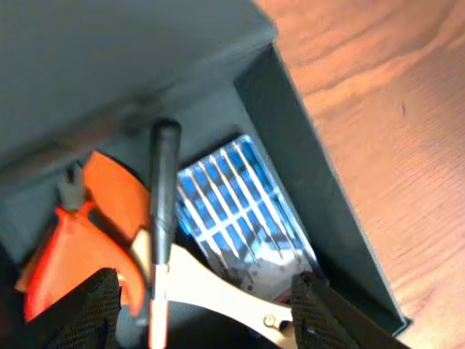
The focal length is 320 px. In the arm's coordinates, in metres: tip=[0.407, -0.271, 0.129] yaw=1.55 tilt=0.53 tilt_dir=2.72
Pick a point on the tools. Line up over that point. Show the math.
Tools: pixel (80, 241)
Spot straight below the gripper: (173, 239)
Error right in the picture ≈ -0.052 m
Error up in the picture ≈ -0.004 m
Picture right, in the arm's axes = (cos(yaw), sin(yaw)) = (cos(1.55), sin(1.55)) = (0.021, 1.000)
Picture up, in the arm's axes = (-sin(yaw), cos(yaw)) = (-1.000, 0.021)
Move = error right * picture right + error up * picture up = -0.052 * (0.021, 1.000) + (-0.004) * (-1.000, 0.021) = (0.003, -0.052) m
New position = tip + move = (0.407, -0.271) + (0.003, -0.052) = (0.410, -0.323) m
Length of the move = sqrt(0.003^2 + (-0.052)^2) = 0.052 m
Lined up already (within 0.02 m)? 0.052 >= 0.02, so no
